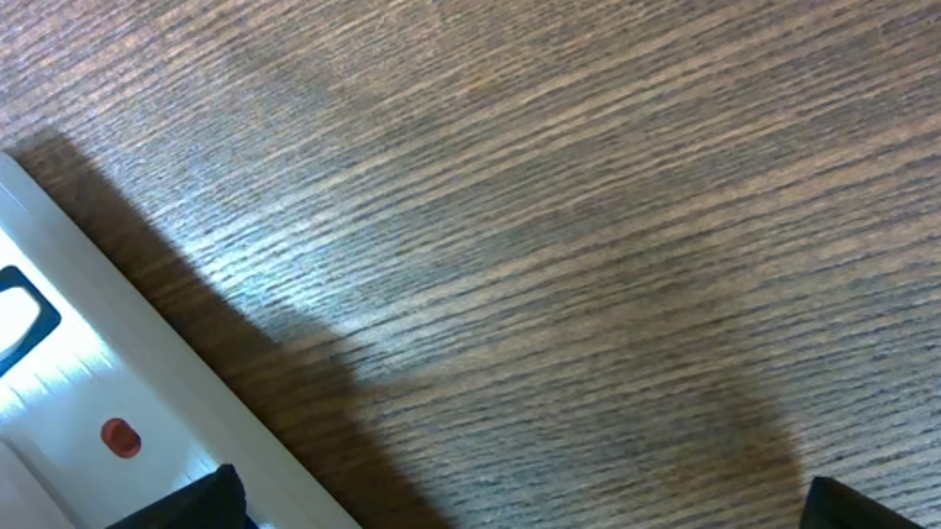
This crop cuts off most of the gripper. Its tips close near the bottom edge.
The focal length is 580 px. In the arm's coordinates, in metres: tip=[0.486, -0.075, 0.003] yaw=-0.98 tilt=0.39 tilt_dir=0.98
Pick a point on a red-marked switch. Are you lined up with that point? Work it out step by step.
Red-marked switch: pixel (120, 438)
Where the gripper would land: (532, 476)
Error right in the picture ≈ -0.070 m
Error up in the picture ≈ 0.009 m
Picture right, in the arm's axes = (cos(yaw), sin(yaw)) = (cos(-0.98), sin(-0.98)) = (0.557, -0.830)
Picture up, in the arm's axes = (-sin(yaw), cos(yaw)) = (0.830, 0.557)
Move = error right × picture right + error up × picture up = -0.070 × (0.557, -0.830) + 0.009 × (0.830, 0.557) = (-0.032, 0.063) m
New position = tip + move = (0.486, -0.075) + (-0.032, 0.063) = (0.454, -0.012) m
Length of the move = √((-0.032)² + 0.063²) = 0.071 m
Lined up (within 0.02 m)? 0.071 ≥ 0.02, so no
